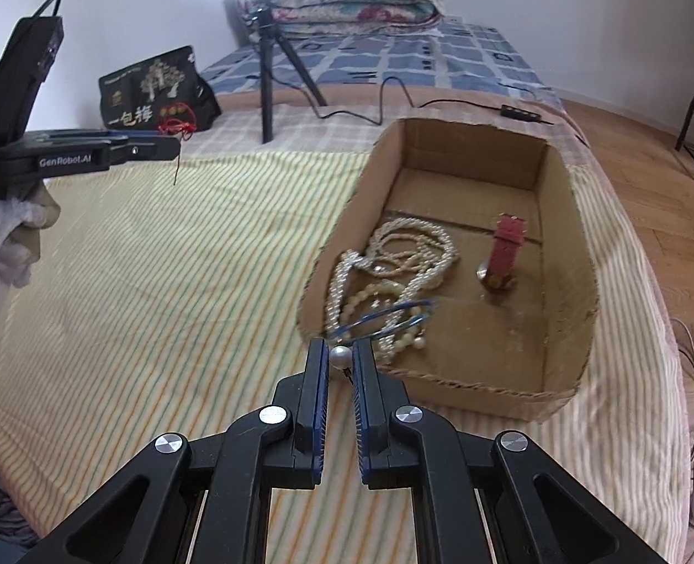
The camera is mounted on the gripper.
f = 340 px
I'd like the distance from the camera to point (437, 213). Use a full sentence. Point (437, 213) lies at roughly 12.0 in from the camera.
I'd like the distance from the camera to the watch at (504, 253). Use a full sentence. The watch at (504, 253) lies at roughly 8.3 in from the camera.
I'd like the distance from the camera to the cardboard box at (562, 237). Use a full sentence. The cardboard box at (562, 237) lies at roughly 9.1 in from the camera.
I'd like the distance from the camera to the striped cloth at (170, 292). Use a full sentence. The striped cloth at (170, 292) lies at roughly 11.0 in from the camera.
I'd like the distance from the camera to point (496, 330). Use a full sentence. Point (496, 330) lies at roughly 8.9 in from the camera.
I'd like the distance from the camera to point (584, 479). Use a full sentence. Point (584, 479) lies at roughly 6.0 in from the camera.
